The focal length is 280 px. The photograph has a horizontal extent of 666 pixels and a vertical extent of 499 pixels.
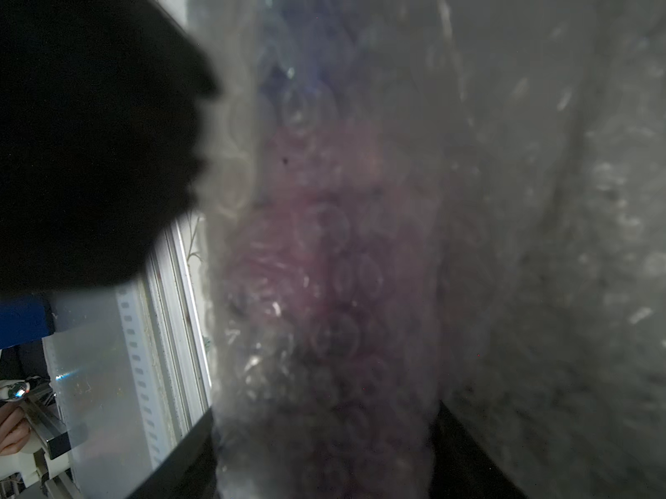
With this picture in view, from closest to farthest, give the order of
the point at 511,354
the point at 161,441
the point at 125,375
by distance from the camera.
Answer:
1. the point at 511,354
2. the point at 161,441
3. the point at 125,375

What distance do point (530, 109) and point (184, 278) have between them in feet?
0.61

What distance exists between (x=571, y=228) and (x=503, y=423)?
0.06 m

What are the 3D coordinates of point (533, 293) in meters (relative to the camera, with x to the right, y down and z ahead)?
(0.054, 0.011, 0.075)

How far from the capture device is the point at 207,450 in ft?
0.24

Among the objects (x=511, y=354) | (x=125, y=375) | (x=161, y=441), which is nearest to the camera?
(x=511, y=354)

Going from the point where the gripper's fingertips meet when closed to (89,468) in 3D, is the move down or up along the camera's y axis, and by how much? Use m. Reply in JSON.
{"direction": "down", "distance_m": 0.250}

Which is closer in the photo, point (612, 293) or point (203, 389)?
point (612, 293)

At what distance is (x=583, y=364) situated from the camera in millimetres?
72

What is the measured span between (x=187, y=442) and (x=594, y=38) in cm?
13.0

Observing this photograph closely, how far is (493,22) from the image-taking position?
0.231 ft

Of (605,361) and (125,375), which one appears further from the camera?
(125,375)

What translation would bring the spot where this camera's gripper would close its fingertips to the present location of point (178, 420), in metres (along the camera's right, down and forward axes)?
(-0.117, 0.071, 0.117)

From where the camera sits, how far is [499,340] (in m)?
0.08

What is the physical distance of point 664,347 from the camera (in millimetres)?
63

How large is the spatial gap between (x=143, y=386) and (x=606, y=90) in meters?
0.32

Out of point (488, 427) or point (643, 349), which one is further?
point (488, 427)

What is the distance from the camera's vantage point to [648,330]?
0.210 feet

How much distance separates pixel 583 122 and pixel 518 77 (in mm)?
18

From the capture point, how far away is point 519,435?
8.2 cm

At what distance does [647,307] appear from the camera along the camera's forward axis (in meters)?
0.06

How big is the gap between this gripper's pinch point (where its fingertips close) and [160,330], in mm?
171

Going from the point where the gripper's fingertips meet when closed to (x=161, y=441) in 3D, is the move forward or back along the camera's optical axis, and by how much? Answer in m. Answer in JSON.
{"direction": "forward", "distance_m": 0.138}

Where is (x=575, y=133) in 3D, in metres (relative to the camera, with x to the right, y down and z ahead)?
(0.057, -0.025, 0.065)

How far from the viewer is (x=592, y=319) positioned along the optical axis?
6.9 centimetres

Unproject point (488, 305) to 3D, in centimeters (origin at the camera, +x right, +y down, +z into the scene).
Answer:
(4.5, 1.5, 8.2)

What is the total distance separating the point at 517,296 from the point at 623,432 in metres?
0.04
